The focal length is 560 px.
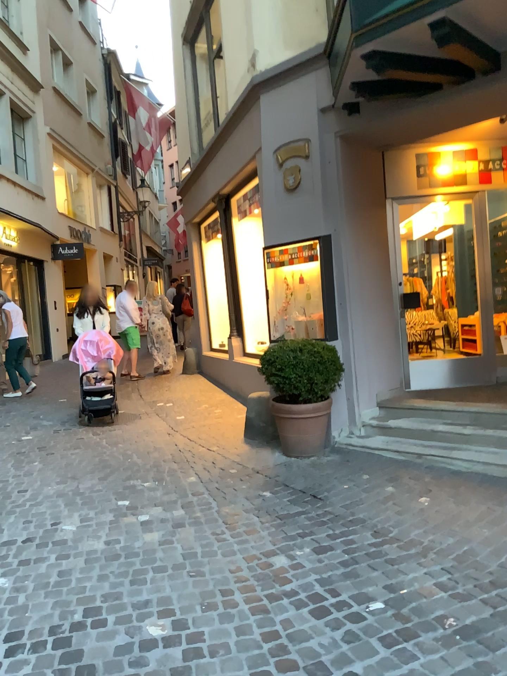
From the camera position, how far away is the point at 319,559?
9.66 feet

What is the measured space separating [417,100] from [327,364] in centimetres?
223

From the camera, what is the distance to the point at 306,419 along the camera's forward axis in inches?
186

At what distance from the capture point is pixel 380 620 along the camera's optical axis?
2.38 m

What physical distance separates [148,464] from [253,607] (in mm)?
2423

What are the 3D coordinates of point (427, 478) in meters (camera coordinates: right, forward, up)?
(1.29, 4.13, -1.08)

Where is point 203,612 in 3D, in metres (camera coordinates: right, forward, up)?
(-0.22, 2.49, -1.25)

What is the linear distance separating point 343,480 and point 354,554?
1198 millimetres

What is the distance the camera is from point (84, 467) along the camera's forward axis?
4.72m

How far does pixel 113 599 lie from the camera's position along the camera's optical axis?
263 centimetres

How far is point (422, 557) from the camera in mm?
2916

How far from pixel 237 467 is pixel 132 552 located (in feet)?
5.30

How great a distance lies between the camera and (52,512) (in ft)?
12.3

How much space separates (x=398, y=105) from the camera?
4.52m

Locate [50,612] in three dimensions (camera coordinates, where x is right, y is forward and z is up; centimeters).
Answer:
(-91, 254, -127)

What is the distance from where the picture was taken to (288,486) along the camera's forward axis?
4129 millimetres

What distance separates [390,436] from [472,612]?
8.32 feet
